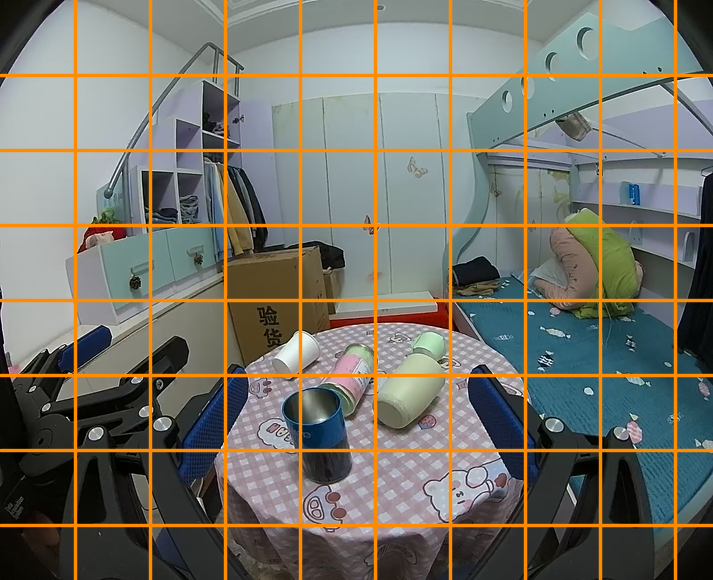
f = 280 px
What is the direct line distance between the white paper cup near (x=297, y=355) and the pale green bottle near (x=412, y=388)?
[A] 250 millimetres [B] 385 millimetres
[A]
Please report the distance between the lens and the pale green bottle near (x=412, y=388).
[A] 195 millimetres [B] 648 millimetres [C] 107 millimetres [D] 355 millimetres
[D]
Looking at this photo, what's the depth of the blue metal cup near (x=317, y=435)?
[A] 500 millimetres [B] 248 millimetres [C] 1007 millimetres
[B]
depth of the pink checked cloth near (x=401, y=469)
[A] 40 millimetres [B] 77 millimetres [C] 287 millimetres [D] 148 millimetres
[C]
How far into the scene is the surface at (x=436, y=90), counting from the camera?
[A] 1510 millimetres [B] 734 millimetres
[A]
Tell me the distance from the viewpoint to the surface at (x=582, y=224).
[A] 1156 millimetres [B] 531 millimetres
[A]
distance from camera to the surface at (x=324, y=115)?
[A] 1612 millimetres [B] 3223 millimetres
[A]
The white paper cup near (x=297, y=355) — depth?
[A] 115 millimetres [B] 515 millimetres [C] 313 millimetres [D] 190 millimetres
[B]
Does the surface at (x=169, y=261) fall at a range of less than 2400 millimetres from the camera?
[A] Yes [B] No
[A]
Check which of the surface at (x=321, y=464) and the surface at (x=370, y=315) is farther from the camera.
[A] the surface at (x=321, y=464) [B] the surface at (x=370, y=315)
[B]
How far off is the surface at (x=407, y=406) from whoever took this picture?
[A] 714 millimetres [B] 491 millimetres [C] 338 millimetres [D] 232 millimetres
[C]
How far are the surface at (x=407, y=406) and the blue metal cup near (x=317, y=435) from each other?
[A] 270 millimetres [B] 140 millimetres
[B]
